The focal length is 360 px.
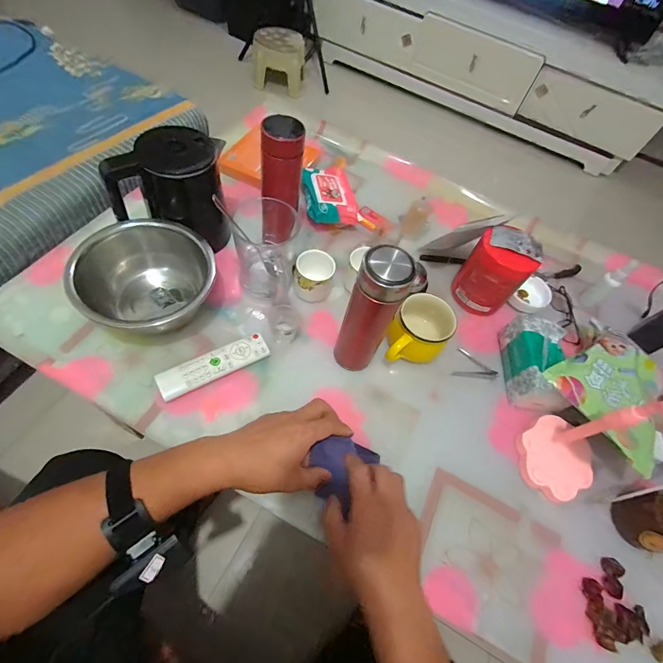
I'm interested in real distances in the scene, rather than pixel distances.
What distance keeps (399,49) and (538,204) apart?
1.245 metres

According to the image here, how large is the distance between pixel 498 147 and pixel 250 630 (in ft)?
8.528

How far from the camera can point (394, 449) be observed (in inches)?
20.63

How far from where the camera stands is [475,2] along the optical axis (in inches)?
75.26

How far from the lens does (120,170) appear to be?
50.9 centimetres

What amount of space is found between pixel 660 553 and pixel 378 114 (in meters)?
2.233

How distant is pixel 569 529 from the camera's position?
50.1 centimetres

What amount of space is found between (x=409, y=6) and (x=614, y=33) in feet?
3.454

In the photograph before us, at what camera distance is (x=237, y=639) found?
0.763 m

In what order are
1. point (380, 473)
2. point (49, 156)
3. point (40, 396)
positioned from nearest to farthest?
point (380, 473) < point (49, 156) < point (40, 396)

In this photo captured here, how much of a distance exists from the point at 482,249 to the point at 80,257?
2.054 feet

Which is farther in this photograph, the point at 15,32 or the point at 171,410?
the point at 15,32

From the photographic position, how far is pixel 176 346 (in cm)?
55.8

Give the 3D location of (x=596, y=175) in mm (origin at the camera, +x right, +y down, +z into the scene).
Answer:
(1495, -880, 2003)

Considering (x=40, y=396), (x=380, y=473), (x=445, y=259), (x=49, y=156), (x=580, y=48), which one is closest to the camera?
(x=380, y=473)

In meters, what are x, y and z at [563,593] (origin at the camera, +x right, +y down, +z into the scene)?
(0.300, 0.339, 0.460)

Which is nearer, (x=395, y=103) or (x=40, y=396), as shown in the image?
(x=40, y=396)

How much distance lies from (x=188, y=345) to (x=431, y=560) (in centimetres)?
46.1

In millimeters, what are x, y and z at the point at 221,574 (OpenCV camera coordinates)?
(-257, 566, 828)

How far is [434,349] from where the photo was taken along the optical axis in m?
0.590

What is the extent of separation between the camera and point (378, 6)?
200.1 cm

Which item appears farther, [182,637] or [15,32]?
[15,32]

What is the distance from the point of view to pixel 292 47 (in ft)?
6.248
